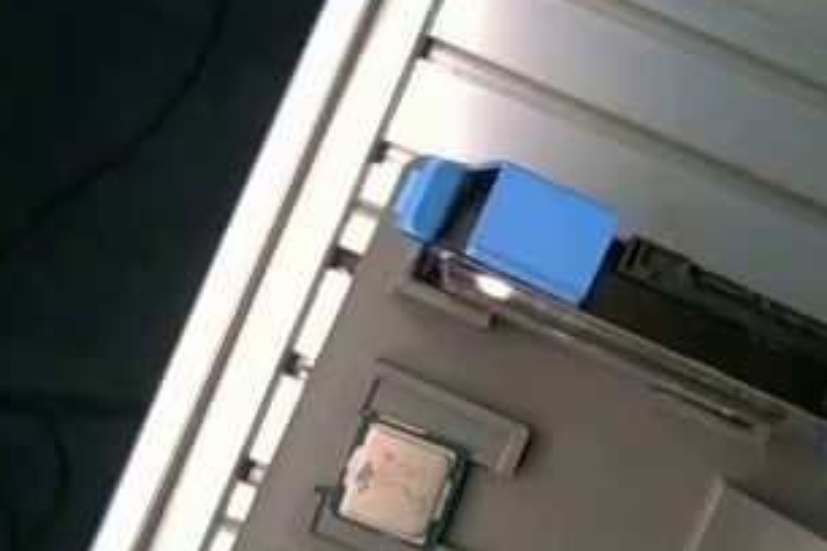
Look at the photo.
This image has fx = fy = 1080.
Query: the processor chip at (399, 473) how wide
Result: 0.036 m
